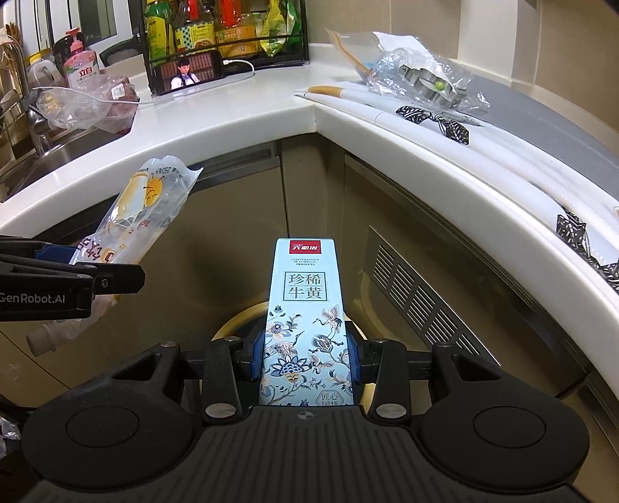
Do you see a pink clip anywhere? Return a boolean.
false
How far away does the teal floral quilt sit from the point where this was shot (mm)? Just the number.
no teal floral quilt in this image
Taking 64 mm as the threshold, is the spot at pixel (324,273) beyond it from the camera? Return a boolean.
true
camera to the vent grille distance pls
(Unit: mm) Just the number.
312
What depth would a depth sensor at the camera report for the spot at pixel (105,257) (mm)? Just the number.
168
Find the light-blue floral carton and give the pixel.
(305,321)
